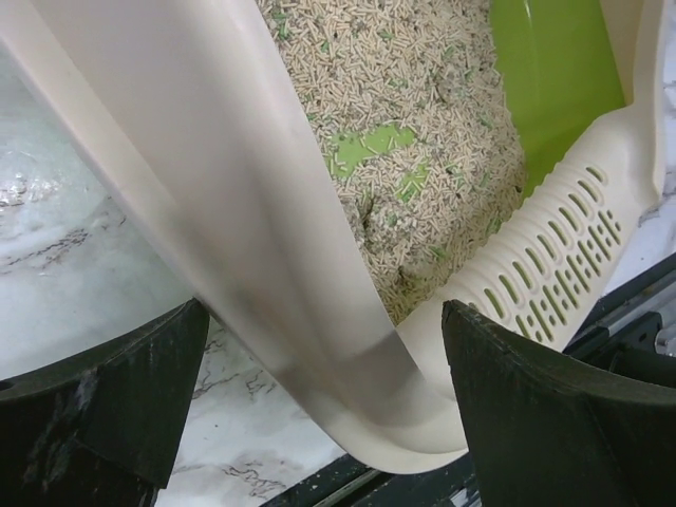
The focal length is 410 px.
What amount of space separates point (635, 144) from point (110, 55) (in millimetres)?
266

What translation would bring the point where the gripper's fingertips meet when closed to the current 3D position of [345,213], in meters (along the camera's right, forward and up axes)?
(0.009, 0.096, 0.045)

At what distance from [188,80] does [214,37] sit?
0.01 metres

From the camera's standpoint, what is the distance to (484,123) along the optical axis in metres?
0.29

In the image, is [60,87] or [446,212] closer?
[60,87]

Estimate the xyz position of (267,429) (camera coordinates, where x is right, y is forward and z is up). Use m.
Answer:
(-0.042, 0.236, -0.098)

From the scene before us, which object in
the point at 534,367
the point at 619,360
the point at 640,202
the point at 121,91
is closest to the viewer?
the point at 534,367

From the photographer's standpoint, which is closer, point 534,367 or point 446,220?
point 534,367

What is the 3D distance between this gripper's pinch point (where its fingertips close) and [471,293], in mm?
83

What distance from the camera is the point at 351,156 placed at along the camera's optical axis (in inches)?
9.76

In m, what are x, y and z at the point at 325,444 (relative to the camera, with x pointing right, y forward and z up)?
(-0.009, 0.256, -0.115)

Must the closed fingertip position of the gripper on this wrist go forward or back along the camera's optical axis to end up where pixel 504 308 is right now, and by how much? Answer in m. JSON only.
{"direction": "forward", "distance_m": 0.050}

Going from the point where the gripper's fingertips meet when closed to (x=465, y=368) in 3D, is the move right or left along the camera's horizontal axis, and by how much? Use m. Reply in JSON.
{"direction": "right", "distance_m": 0.044}

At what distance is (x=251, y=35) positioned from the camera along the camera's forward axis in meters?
0.08

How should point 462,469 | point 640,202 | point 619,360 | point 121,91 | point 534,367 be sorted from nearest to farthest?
1. point 534,367
2. point 121,91
3. point 640,202
4. point 462,469
5. point 619,360

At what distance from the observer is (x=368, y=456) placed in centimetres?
16.2

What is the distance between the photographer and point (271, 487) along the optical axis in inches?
9.40

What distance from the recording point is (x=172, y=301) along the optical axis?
0.678 feet

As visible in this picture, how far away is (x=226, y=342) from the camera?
0.728 ft

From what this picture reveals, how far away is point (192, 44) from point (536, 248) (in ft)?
0.62

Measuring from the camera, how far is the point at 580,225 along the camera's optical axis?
0.23m

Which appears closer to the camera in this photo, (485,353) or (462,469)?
(485,353)

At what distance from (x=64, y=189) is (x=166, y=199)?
3.84 inches

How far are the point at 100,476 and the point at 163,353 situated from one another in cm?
3.4

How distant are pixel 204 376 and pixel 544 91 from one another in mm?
286

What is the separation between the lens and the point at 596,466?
0.06 metres

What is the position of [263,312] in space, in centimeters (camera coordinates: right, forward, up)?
(-2.4, 12.8, -1.7)
